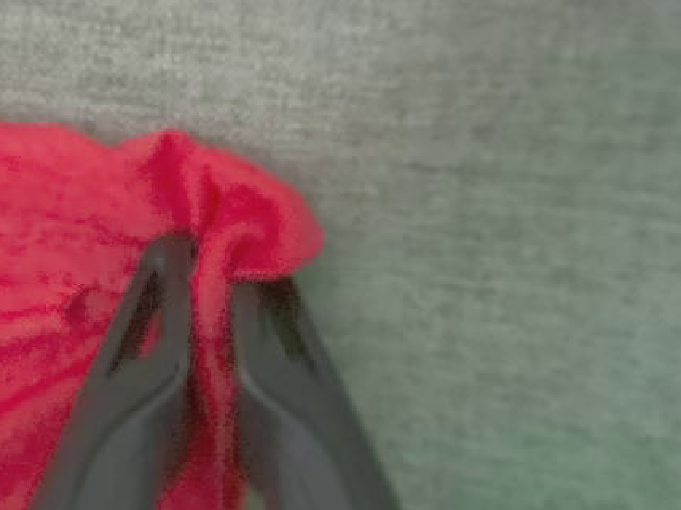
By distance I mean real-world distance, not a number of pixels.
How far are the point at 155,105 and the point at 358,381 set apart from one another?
0.04 m

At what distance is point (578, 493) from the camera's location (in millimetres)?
95

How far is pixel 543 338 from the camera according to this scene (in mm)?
93

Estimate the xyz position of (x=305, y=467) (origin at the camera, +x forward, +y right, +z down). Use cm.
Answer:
(6.9, -0.3, 1.8)

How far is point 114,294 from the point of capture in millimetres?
93

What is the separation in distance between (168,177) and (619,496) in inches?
2.47

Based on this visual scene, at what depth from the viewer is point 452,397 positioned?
0.307 feet

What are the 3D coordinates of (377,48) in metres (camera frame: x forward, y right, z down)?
(0.090, 0.004, -0.024)

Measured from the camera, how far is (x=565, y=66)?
3.59 inches

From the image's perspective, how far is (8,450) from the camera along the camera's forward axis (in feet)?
0.30

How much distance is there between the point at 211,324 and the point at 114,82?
0.03 m

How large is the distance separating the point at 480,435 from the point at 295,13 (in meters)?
0.05

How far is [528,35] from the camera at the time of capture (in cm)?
9.1

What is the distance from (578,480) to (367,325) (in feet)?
0.10

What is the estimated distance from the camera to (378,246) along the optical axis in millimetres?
92

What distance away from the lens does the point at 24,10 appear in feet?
0.29

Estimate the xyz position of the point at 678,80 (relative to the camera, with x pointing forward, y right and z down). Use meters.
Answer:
(0.092, 0.037, -0.019)
